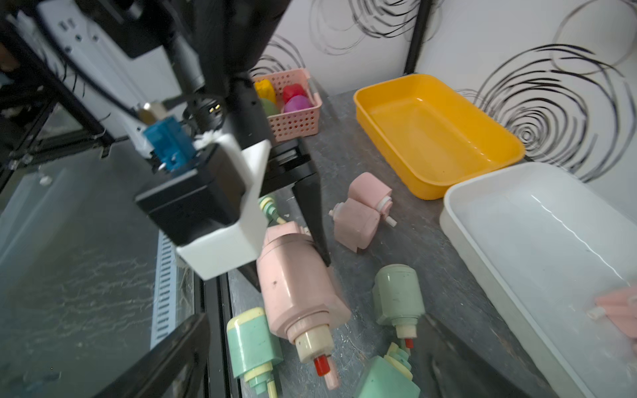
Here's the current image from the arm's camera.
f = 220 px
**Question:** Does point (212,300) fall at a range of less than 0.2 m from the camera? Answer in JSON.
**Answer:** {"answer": false}

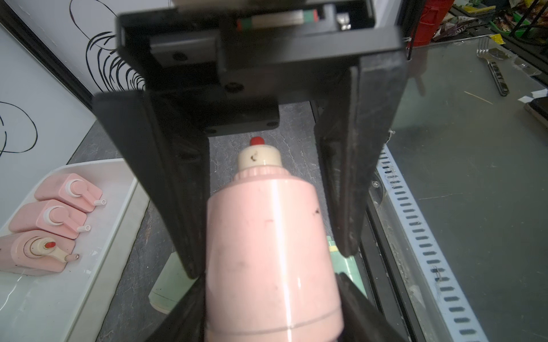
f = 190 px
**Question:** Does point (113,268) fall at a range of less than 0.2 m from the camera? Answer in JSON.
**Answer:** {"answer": false}

